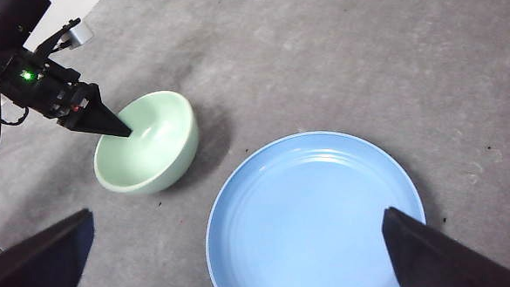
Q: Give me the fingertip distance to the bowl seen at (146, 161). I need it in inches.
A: 15.5
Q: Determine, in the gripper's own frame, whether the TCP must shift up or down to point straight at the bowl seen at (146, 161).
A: down
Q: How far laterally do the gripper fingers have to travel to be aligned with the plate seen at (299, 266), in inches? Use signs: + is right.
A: 2.2
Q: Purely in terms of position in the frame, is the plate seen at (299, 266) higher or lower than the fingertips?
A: lower
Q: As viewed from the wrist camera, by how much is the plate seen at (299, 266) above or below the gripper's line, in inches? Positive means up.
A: -6.9
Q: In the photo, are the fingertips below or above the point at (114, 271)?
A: above
